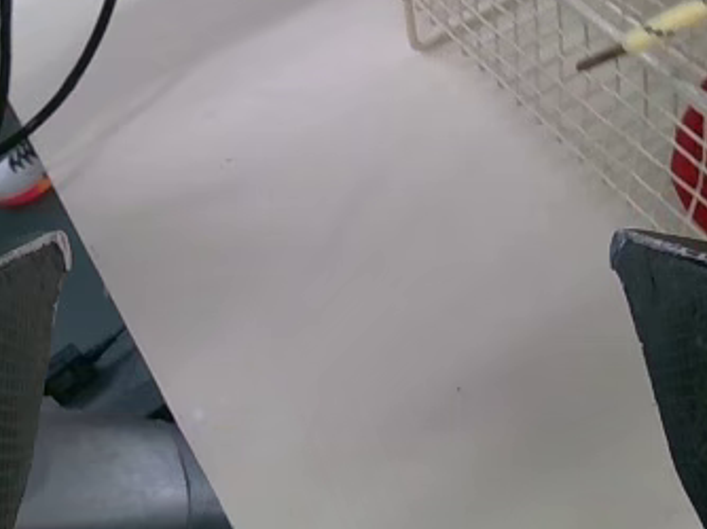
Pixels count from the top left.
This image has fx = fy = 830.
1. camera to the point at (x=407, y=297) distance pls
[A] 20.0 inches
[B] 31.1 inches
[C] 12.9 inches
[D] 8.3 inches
C
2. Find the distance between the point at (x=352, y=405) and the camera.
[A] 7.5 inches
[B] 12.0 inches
B
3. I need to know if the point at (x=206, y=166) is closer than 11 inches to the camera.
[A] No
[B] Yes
A
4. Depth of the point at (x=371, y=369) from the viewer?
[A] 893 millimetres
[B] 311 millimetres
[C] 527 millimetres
B
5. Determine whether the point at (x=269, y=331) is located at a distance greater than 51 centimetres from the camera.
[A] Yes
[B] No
B
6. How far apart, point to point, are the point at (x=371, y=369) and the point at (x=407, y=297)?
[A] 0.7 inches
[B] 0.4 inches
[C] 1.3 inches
C
